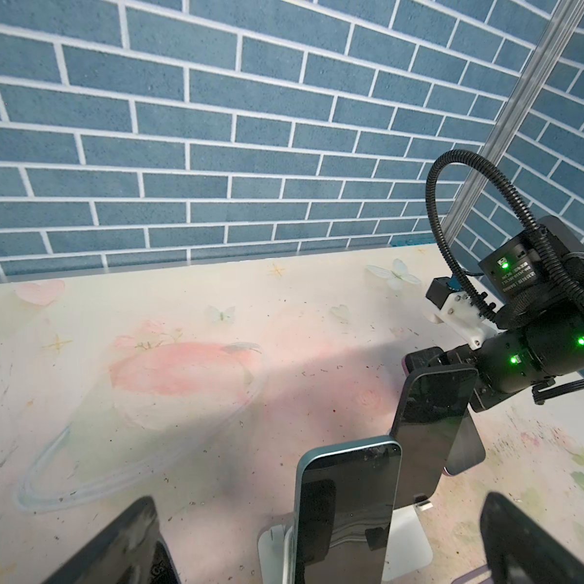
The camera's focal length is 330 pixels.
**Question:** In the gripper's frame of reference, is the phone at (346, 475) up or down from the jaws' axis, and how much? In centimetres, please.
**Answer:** 8.5 down

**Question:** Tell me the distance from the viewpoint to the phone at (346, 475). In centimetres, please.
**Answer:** 20.4

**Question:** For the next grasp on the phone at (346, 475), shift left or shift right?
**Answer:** right

